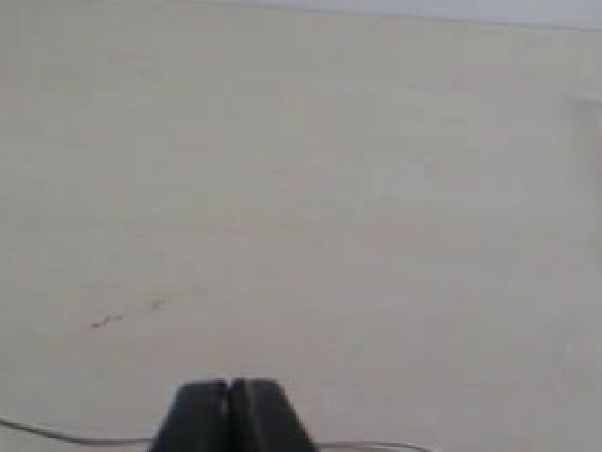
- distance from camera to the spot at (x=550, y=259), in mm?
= 456
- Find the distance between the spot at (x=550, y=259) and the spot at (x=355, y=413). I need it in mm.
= 157
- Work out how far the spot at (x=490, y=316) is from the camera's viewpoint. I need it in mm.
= 413
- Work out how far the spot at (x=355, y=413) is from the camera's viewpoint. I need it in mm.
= 352
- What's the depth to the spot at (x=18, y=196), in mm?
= 434
